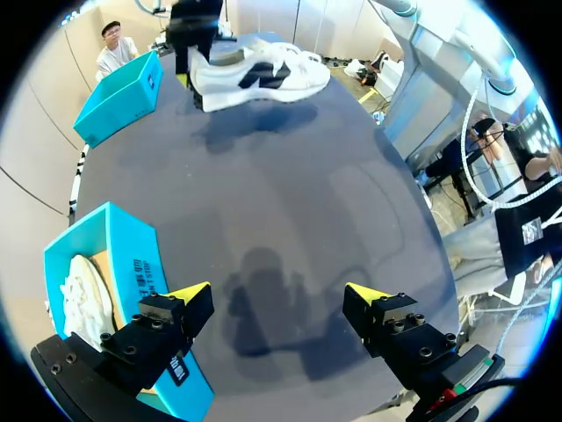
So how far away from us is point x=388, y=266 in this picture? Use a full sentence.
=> The camera sees point x=388, y=266 at a depth of 32.9 centimeters.
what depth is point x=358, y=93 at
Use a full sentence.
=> The distance from the camera to point x=358, y=93 is 175.0 centimeters.
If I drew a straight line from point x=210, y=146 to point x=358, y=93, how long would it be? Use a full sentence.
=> Taking depth into account, point x=210, y=146 and point x=358, y=93 are 220.2 centimeters apart.
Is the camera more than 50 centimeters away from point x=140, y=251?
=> No
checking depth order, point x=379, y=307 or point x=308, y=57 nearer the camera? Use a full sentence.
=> In this photo, of point x=379, y=307 and point x=308, y=57, the one closer to the camera is point x=379, y=307.
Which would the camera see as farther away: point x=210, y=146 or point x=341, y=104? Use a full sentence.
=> Comparing point x=341, y=104 and point x=210, y=146, the more distant object is point x=341, y=104.
